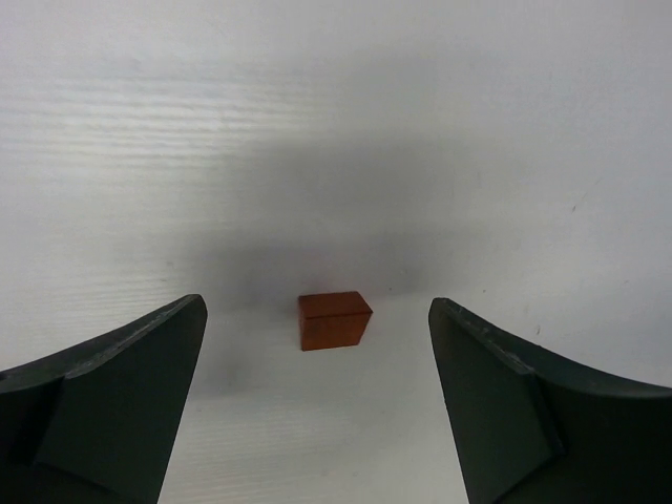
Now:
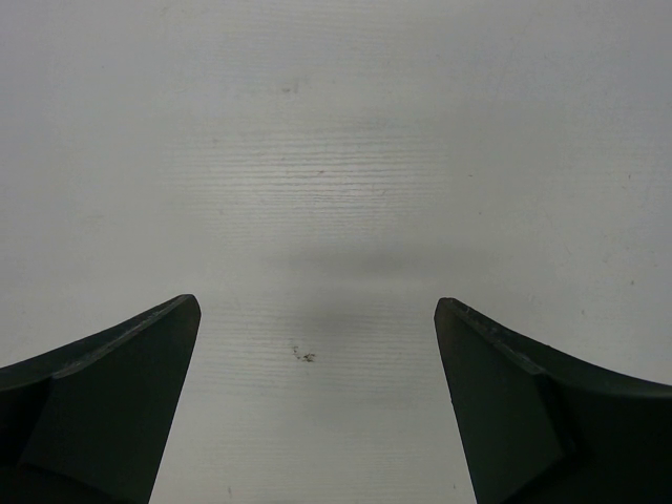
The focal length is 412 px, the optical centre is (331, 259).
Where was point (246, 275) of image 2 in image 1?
out of view
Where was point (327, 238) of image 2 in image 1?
out of view
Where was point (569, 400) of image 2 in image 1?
on the gripper
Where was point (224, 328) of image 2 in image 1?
out of view
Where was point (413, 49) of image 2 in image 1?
out of view
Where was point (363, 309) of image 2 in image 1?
out of view
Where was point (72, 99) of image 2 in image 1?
out of view
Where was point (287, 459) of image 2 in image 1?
out of view
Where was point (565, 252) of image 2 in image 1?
hidden
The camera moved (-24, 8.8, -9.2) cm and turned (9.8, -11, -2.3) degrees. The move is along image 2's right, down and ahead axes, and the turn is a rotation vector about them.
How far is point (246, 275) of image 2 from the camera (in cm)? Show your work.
Same point in image 1: out of view, so can't triangulate
Depth: about 28.7 cm
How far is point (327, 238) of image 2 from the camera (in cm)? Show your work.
Same point in image 1: out of view, so can't triangulate
Depth: about 28.4 cm
